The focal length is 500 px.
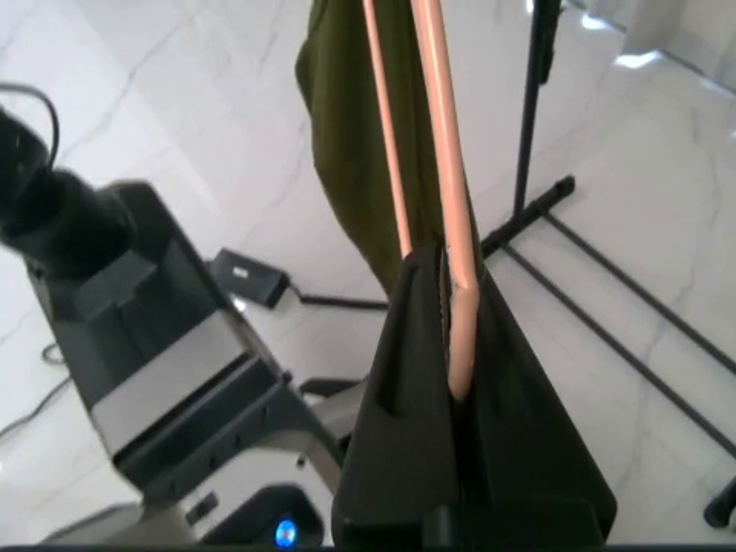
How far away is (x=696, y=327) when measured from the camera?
1.055 metres

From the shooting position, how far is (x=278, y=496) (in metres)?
0.385

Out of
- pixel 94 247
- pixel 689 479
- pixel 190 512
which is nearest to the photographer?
pixel 190 512

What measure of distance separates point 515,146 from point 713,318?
2.195 ft

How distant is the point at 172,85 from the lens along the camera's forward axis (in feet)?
5.599

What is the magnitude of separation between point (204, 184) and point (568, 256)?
1.033 m

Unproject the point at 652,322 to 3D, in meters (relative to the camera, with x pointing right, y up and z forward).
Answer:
(0.644, -0.106, 1.078)

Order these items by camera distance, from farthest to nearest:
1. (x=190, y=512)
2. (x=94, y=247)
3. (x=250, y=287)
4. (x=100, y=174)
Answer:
(x=100, y=174)
(x=250, y=287)
(x=94, y=247)
(x=190, y=512)

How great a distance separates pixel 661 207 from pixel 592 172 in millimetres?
198

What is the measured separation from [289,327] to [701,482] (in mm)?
941

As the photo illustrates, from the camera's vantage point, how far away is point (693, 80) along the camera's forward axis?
1371mm

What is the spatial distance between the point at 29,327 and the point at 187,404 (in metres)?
1.199

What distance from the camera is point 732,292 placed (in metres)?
1.076

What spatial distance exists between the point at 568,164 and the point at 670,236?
12.90 inches

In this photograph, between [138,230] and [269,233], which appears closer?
[138,230]

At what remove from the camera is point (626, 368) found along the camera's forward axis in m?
1.043

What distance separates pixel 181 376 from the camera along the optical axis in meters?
0.425

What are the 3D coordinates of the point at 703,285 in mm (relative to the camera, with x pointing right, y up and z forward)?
(779, -23, 1097)

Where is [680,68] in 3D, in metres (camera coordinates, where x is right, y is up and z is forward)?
(0.926, 0.617, 1.402)

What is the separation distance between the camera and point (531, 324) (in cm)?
112.9

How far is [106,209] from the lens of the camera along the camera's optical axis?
485mm
